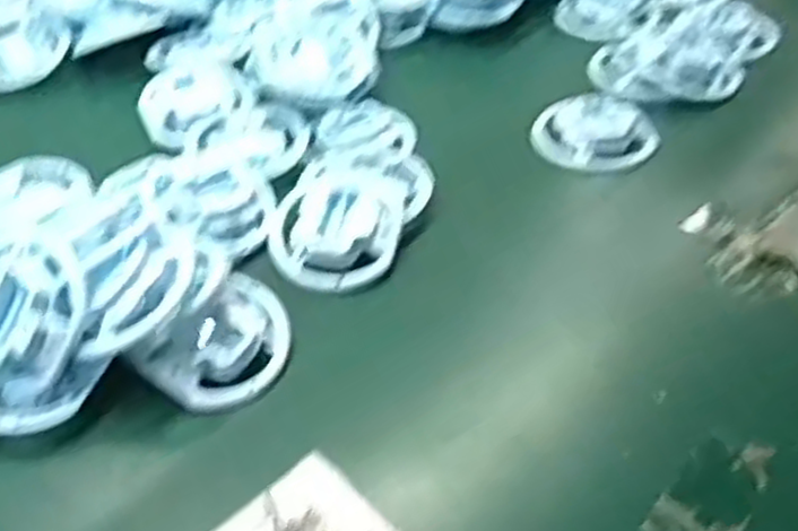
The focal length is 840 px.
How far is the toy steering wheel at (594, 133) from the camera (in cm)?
74.3
